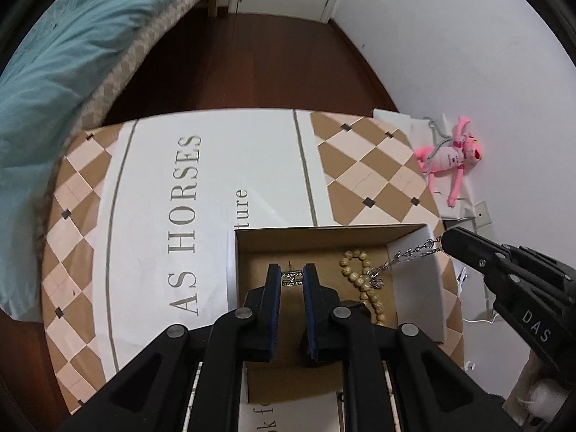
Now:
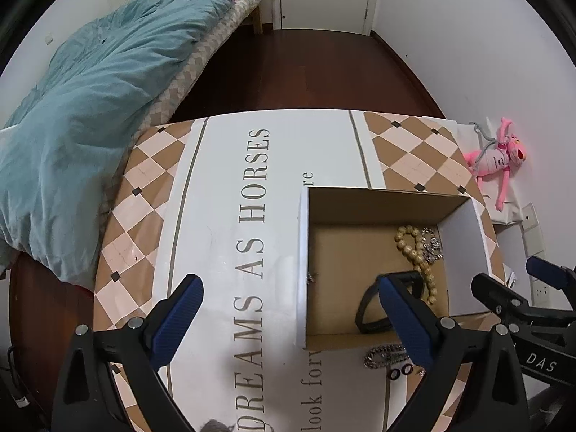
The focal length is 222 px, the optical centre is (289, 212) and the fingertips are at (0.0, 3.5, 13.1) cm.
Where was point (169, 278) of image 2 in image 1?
[107, 315]
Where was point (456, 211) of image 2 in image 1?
[408, 236]
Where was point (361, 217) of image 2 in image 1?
[300, 246]
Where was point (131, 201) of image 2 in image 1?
[62, 225]
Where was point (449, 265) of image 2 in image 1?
[398, 289]
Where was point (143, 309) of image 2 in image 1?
[90, 347]
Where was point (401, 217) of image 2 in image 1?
[348, 241]
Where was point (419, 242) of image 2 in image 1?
[366, 267]
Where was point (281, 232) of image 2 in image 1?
[214, 262]
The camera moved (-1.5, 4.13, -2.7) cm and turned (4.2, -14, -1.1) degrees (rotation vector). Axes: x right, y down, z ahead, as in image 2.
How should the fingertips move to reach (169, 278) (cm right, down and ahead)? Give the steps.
In image 1: (107, 315)
Lens distortion: too large to triangulate
Depth by eye: about 20.8 cm
Right of the camera: about -13.0 cm
Down from the camera: about 7.2 cm
Offset = (right, down, depth) - fingertips = (-13.0, 7.2, 20.8) - (0.0, 3.5, 13.1) = (-13.0, 3.7, 7.7) cm
Between the fingers? no
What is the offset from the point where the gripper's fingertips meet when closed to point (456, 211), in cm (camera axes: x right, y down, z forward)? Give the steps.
In image 1: (408, 236)
Lens distortion: too large to triangulate
Depth by eye: about 19.4 cm
Right of the camera: about 18.4 cm
Down from the camera: about -0.1 cm
Offset = (right, down, depth) - fingertips = (18.4, -0.1, 19.4) - (0.0, 3.5, 13.1) = (18.4, -3.6, 6.3) cm
Between the fingers? no
